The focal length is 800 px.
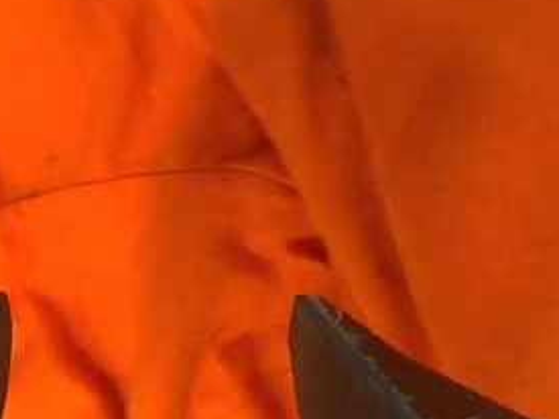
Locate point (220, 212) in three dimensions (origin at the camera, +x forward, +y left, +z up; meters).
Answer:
(0.224, 0.017, -0.001)

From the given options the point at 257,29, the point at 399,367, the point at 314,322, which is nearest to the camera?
the point at 399,367

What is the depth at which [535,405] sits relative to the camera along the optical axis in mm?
220

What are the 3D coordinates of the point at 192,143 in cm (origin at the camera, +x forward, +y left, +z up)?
(22.0, 2.4, 1.8)

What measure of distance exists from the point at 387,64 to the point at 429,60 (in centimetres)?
1.0

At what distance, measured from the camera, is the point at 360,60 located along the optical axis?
0.208m

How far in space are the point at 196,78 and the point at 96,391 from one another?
0.099 m

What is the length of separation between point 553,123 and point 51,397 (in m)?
0.159

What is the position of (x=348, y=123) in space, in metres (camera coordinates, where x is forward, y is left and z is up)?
(0.213, -0.017, 0.022)

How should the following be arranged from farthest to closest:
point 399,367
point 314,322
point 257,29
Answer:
point 257,29, point 314,322, point 399,367

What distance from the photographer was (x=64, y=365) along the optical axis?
235 millimetres

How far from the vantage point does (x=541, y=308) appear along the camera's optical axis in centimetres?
21.5

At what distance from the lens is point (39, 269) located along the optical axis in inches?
9.17

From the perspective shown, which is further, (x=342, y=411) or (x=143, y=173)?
(x=143, y=173)

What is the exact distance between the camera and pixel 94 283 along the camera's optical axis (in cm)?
23.2

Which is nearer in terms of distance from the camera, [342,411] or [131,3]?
[342,411]

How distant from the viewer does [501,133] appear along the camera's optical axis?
8.18 inches

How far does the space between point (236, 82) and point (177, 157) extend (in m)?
0.027

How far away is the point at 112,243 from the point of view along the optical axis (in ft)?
0.749

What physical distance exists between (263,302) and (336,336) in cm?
10.2

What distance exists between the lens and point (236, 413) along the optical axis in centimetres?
22.8

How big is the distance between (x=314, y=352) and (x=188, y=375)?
0.101 metres

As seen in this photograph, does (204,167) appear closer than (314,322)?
No
